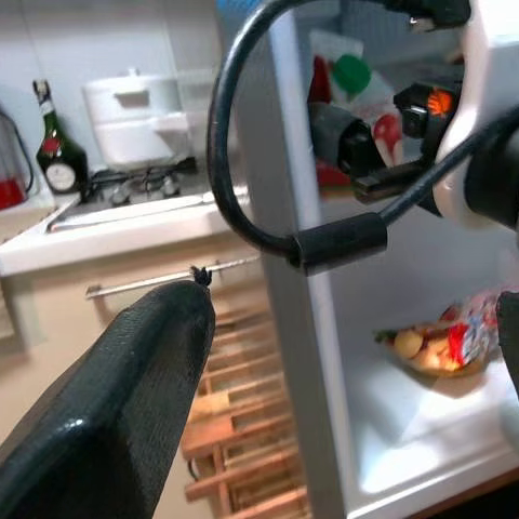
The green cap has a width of 28 millimeters.
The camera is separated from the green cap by 317 millimeters.
